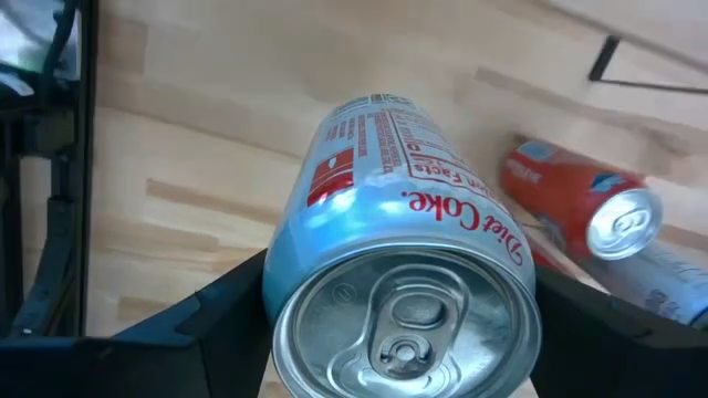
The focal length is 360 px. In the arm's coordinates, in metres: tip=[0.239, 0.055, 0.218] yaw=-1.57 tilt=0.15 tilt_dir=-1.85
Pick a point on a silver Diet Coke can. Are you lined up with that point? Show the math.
Silver Diet Coke can: pixel (401, 281)
Where the gripper would land: (390, 264)
Error right in the image ≈ -0.006 m (measured in the arm's xy plane; from this camera angle, the point appears right of the landing spot)
Error up in the image ≈ 0.017 m (measured in the arm's xy plane; from this camera angle, the point appears below the landing spot)
Image right, in the arm's axes = (cos(yaw), sin(yaw)) = (cos(-1.57), sin(-1.57)) = (0.001, -1.000)
Image up, in the arm's axes = (-sin(yaw), cos(yaw)) = (1.000, 0.001)
Move = error right · image right + error up · image up = -0.006 · (0.001, -1.000) + 0.017 · (1.000, 0.001) = (0.017, 0.006) m
Target = tip + move = (0.239, 0.055) + (0.017, 0.006) = (0.256, 0.061) m
Length of the move = √(0.017² + 0.006²) = 0.018 m
Lined up (within 0.02 m)? 0.018 < 0.02, so yes
